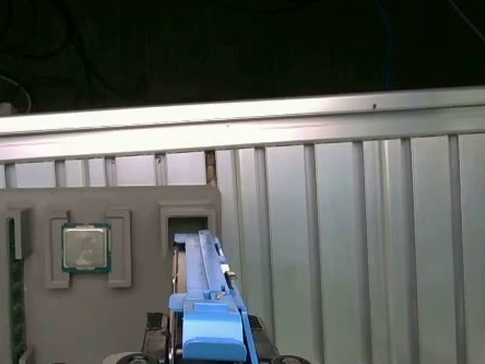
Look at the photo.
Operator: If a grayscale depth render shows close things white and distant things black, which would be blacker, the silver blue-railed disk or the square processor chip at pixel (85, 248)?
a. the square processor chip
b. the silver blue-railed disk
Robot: a. the square processor chip
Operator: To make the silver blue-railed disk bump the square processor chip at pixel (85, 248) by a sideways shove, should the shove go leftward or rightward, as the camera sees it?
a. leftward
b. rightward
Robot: a. leftward
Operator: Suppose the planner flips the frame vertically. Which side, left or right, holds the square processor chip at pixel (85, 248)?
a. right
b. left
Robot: b. left
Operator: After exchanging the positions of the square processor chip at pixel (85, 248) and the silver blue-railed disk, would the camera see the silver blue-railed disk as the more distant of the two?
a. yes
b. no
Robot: a. yes
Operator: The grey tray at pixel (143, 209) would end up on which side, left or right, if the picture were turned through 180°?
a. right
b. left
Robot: a. right
